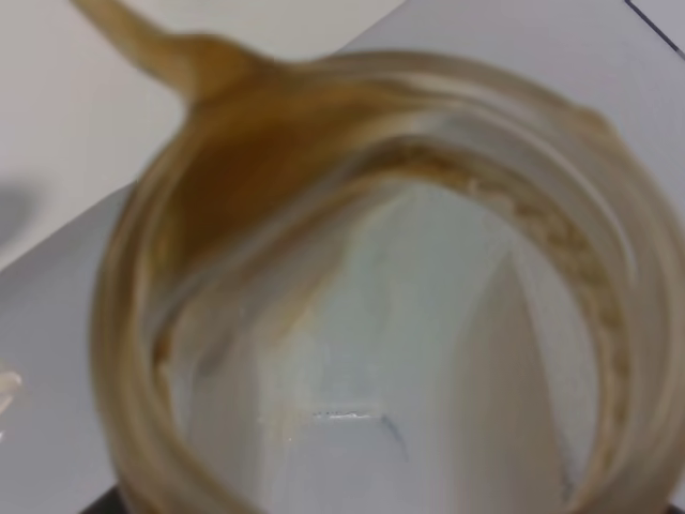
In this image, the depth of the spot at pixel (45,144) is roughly 31 centimetres.
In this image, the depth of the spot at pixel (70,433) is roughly 42 centimetres.
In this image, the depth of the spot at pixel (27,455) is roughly 42 centimetres.
